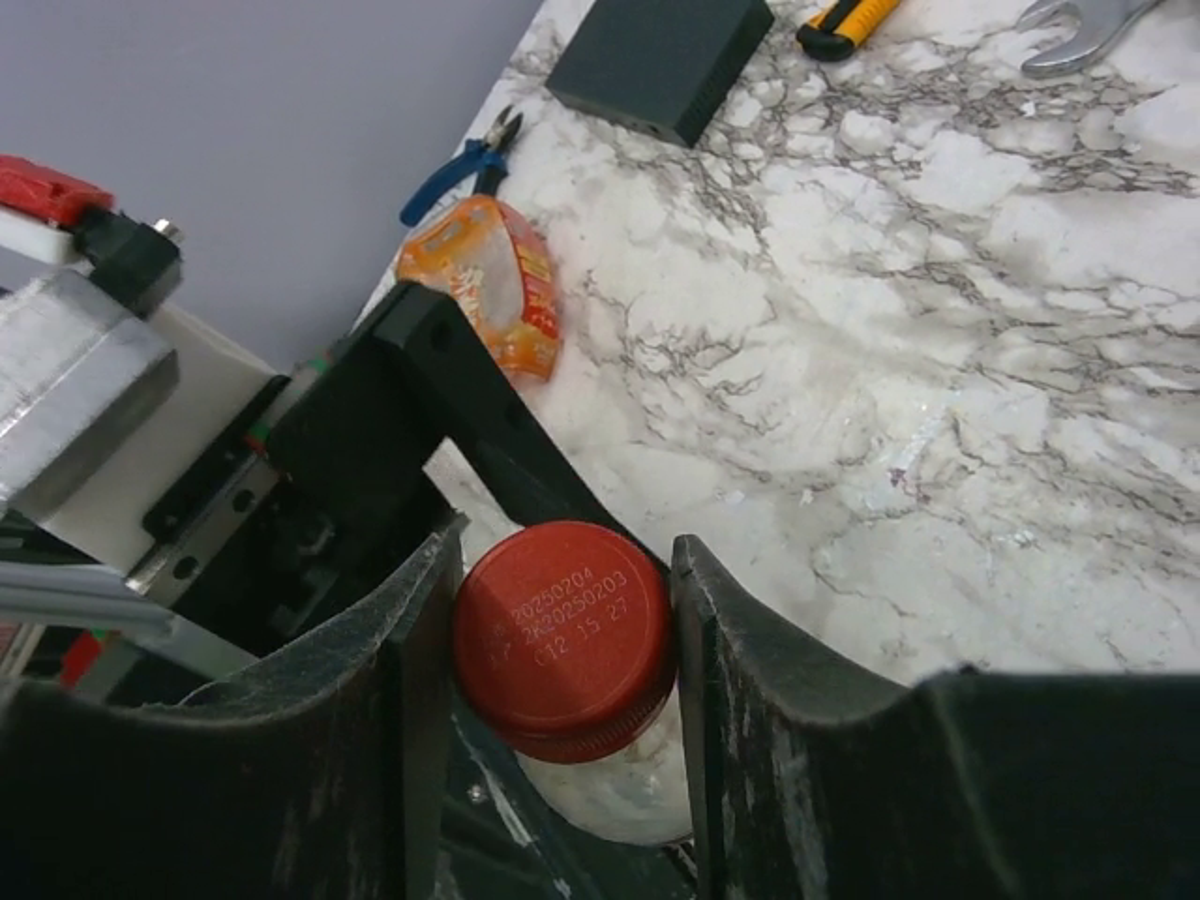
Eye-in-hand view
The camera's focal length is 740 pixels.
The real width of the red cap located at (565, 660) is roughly 37 mm.
